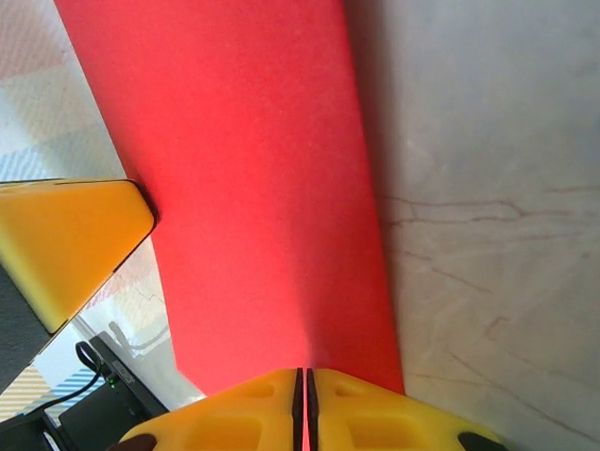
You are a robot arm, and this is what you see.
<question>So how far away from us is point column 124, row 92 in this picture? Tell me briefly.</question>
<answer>Along the camera's viewing axis, point column 124, row 92 is 9.7 centimetres out.</answer>
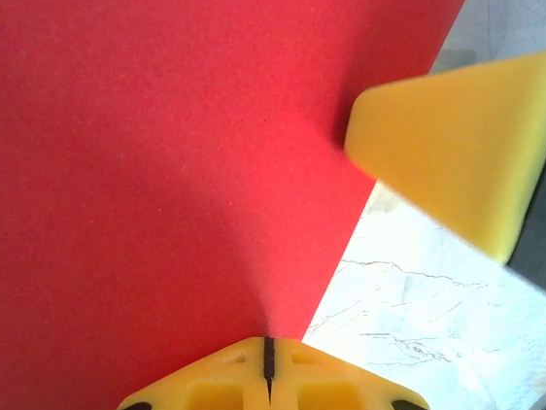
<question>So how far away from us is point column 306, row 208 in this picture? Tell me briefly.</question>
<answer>Along the camera's viewing axis, point column 306, row 208 is 8.9 centimetres out.</answer>
